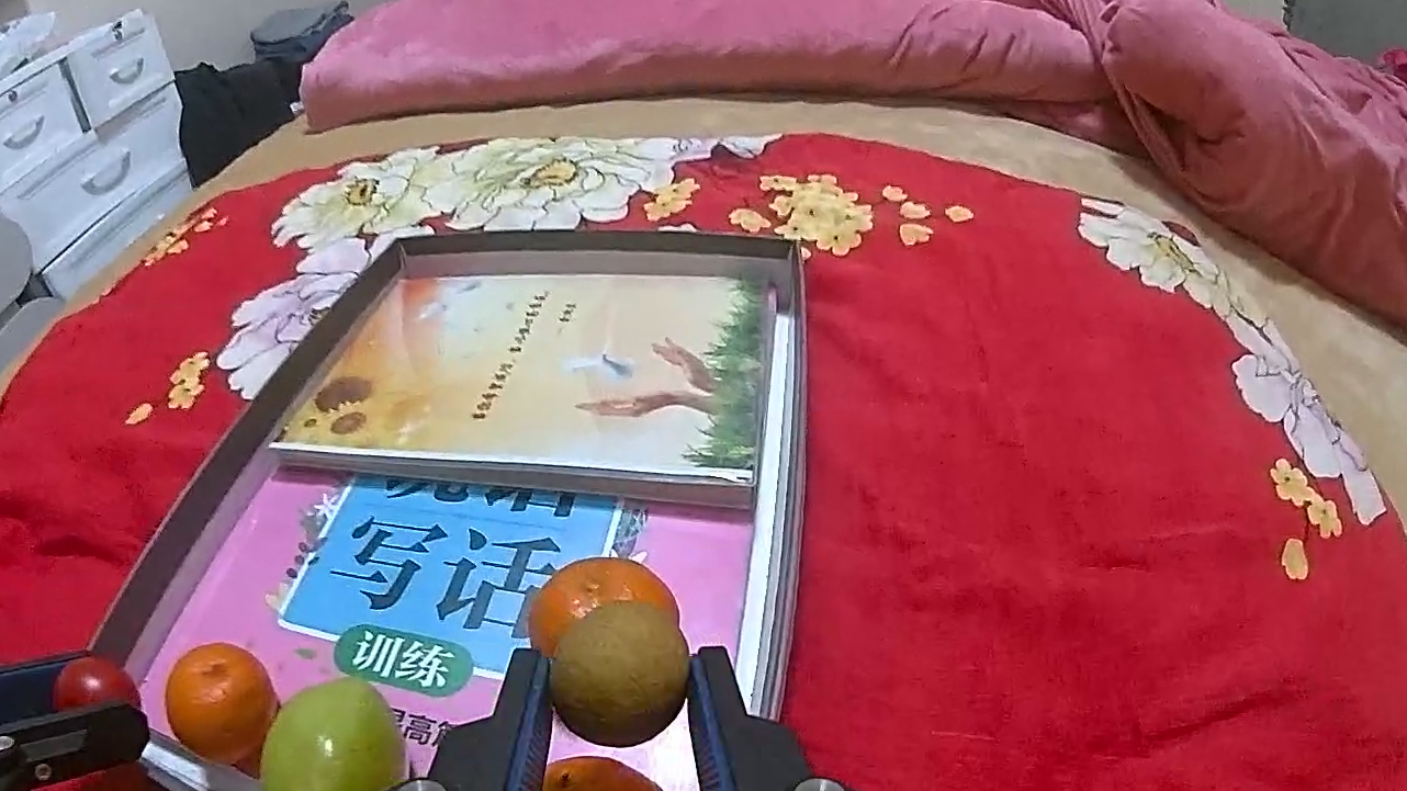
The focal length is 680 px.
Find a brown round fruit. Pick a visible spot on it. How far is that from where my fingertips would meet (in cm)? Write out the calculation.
Where the fingertips would meet: pixel (629, 681), depth ≈ 12.9 cm
Brown round fruit: pixel (621, 665), depth ≈ 11.1 cm
Forward = object depth − fingertip depth = 11.1 − 12.9 = -1.8 cm
Right of the fingertips ≈ -0.1 cm
Down from the fingertips ≈ -0.8 cm
Straight-line distance = √(forward² + right² + down²) = √((-1.8)² + (-0.1)² + (-0.8)²) = 2.0 cm
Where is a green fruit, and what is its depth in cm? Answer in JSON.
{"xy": [335, 749], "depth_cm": 15.1}
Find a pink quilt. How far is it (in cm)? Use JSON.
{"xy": [1079, 36], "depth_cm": 45.0}
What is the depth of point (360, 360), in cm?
30.9
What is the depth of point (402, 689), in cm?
19.9
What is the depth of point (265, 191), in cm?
50.1
